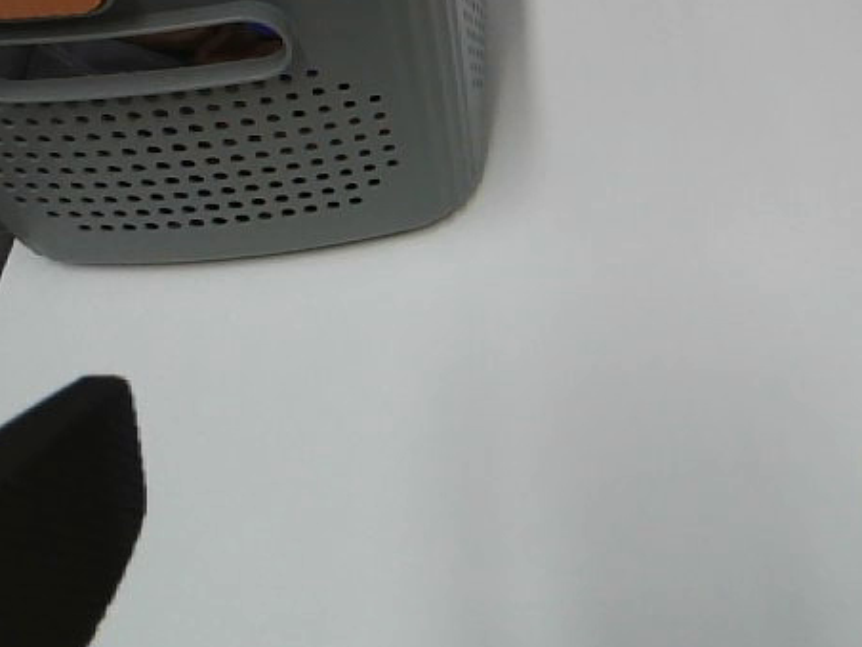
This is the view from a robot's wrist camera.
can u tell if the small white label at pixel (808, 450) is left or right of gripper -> small white label not found
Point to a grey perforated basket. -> (231, 138)
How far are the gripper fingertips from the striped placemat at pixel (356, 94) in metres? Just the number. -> striped placemat not found
